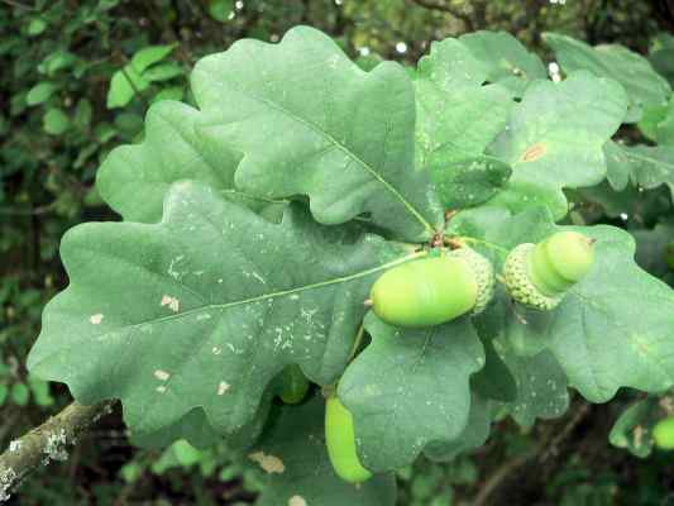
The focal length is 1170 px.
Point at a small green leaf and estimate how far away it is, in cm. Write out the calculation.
Location: (411, 388)
Edge pixels: (361, 458), (463, 318)
Span in pixels = √((463 − 361)² + (458 − 318)²) = 173 px
True span ≈ 4.4 cm
Distance = focal length × true span / span in pixels = 1170 × 4.4 / 173 = 29.8 cm
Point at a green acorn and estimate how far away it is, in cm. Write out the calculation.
Location: (434, 289)
Edge pixels: (372, 305), (493, 275)
Span in pixels = √((493 − 372)² + (305 − 275)²) = 125 px
True span ≈ 2.9 cm
Distance = focal length × true span / span in pixels = 1170 × 2.9 / 125 = 27.1 cm
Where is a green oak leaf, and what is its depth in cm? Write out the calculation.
Location: (202, 308)
Edge pixels: (32, 349), (404, 258)
Span in pixels = √((404 − 32)² + (349 − 258)²) = 383 px
True span ≈ 9.9 cm
Distance = focal length × true span / span in pixels = 1170 × 9.9 / 383 = 30.2 cm
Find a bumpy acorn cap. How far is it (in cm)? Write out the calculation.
Location: (524, 281)
Edge pixels: (511, 251), (543, 310)
Span in pixels = √((543 − 511)² + (310 − 251)²) = 67 px
True span ≈ 1.7 cm
Distance = focal length × true span / span in pixels = 1170 × 1.7 / 67 = 29.7 cm
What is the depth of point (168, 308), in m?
0.300
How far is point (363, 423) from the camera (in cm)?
29.2
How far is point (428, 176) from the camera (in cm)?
31.5
